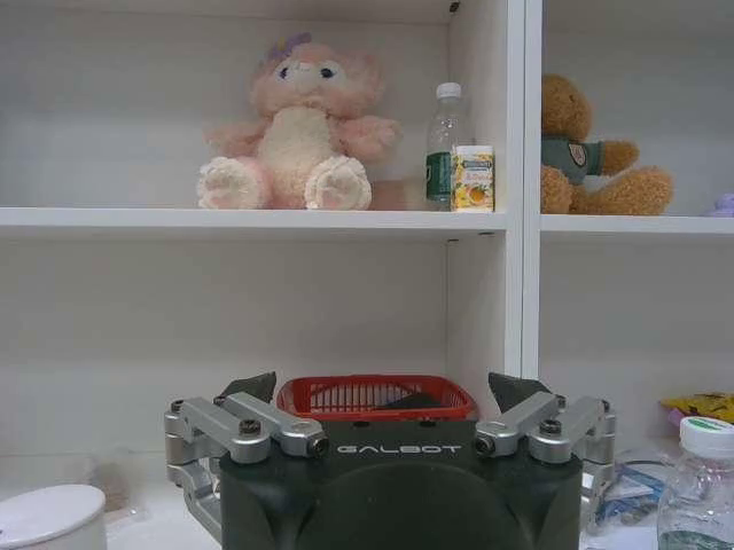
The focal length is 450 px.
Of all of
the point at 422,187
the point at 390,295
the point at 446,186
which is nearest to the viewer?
the point at 446,186

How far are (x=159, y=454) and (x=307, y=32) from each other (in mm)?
659

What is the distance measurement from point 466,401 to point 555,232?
0.240 meters

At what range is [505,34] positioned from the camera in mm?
482

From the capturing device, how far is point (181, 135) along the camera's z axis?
675mm

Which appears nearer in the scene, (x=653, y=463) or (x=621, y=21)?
(x=653, y=463)

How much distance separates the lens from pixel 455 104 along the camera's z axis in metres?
0.580

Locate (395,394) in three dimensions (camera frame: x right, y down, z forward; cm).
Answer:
(5.3, 18.2, 70.5)

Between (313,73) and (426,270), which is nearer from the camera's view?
(313,73)

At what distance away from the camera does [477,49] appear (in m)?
0.567

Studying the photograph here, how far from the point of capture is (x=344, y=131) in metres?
0.585

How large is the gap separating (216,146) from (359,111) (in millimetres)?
195

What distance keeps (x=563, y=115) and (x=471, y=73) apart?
0.458 feet

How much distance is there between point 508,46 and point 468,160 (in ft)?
0.408

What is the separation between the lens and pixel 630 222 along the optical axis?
1.605 feet

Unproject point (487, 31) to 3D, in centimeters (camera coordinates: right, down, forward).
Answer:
(15.1, -29.5, 53.0)

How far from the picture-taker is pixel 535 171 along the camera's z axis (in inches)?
18.89

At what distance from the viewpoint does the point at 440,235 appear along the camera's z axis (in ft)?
1.855

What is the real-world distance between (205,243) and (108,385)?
0.262 metres

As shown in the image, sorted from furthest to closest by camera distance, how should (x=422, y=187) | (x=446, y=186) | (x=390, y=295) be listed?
(x=390, y=295) > (x=422, y=187) > (x=446, y=186)

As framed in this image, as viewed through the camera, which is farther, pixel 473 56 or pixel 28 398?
pixel 28 398

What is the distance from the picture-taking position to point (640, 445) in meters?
0.720

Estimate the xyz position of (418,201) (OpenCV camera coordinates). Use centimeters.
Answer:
(8.0, -11.1, 63.8)
